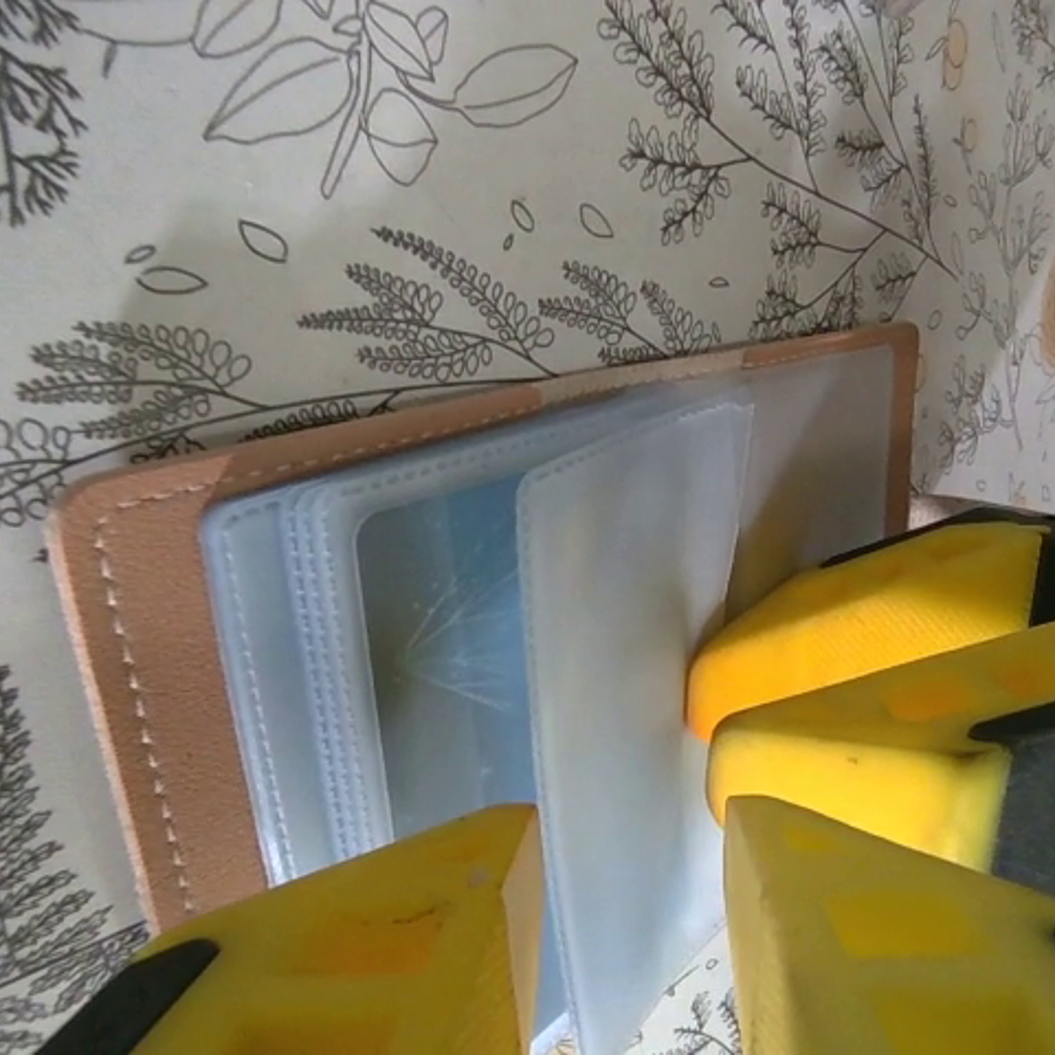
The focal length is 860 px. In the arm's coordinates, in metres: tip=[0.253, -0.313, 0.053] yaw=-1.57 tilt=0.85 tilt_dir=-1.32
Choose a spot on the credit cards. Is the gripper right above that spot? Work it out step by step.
Credit cards: pixel (445, 662)
Spot straight below the gripper: (473, 754)
Gap right in the image ≈ -0.004 m
Gap up in the image ≈ 0.015 m
Image right, in the arm's axes = (cos(yaw), sin(yaw)) = (cos(-1.57), sin(-1.57)) = (0.001, -1.000)
Image up, in the arm's axes = (-sin(yaw), cos(yaw)) = (1.000, 0.001)
Move = gap right × image right + gap up × image up = -0.004 × (0.001, -1.000) + 0.015 × (1.000, 0.001) = (0.015, 0.004) m
Goal = tip + move = (0.253, -0.313) + (0.015, 0.004) = (0.268, -0.309) m
Distance to move = √(0.015² + 0.004²) = 0.016 m
Lined up (within 0.02 m)? 0.016 < 0.02, so yes
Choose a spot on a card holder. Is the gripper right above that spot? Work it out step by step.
Card holder: pixel (128, 662)
Spot straight below the gripper: (473, 754)
Gap right in the image ≈ -0.038 m
Gap up in the image ≈ 0.025 m
Image right, in the arm's axes = (cos(yaw), sin(yaw)) = (cos(-1.57), sin(-1.57)) = (0.001, -1.000)
Image up, in the arm's axes = (-sin(yaw), cos(yaw)) = (1.000, 0.001)
Move = gap right × image right + gap up × image up = -0.038 × (0.001, -1.000) + 0.025 × (1.000, 0.001) = (0.025, 0.038) m
Goal = tip + move = (0.253, -0.313) + (0.025, 0.038) = (0.278, -0.275) m
Distance to move = √(0.025² + 0.038²) = 0.045 m
Lined up (within 0.02 m)? 0.045 ≥ 0.02, so no
